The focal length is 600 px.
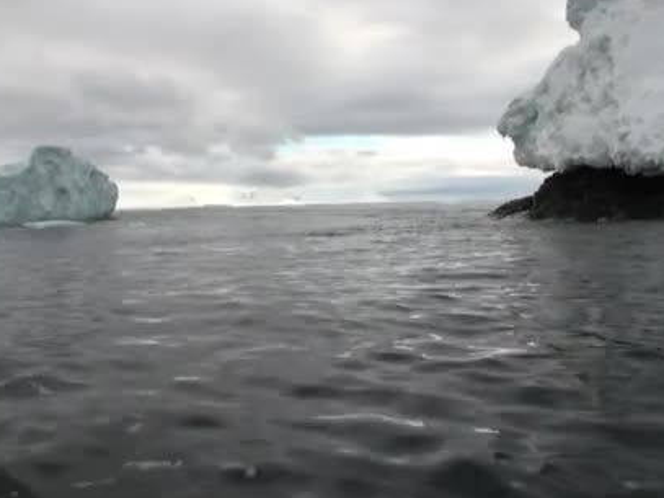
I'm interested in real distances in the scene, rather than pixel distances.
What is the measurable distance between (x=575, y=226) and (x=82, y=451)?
77.0 ft

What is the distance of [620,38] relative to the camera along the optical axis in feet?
94.6

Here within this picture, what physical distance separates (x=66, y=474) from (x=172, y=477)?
705 mm

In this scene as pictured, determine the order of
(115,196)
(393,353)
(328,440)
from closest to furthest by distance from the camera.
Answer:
(328,440), (393,353), (115,196)

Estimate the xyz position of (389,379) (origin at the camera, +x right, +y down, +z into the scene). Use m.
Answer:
(0.53, 1.20, 5.52)

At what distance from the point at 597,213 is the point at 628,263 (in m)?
17.2

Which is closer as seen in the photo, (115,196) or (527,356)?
(527,356)

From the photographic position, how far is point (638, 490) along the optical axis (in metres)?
3.31

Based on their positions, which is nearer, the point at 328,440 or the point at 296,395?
the point at 328,440

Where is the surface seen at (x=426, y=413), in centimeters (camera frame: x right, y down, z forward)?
(73, 127, 461)

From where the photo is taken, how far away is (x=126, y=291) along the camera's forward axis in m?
12.4

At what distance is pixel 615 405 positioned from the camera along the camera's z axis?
15.0ft

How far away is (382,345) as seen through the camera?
22.5 feet

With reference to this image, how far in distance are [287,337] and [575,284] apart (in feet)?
18.2

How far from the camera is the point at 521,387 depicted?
5.10m

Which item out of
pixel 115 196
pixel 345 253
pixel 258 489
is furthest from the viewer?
pixel 115 196

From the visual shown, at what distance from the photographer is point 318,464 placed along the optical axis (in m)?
3.82

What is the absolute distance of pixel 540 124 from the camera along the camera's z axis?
3110 cm

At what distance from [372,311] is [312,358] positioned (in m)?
2.82

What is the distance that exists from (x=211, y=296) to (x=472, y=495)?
8.46m

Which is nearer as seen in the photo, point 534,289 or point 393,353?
point 393,353

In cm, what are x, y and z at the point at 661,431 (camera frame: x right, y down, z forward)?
(225, 125, 407)

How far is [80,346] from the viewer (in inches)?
288
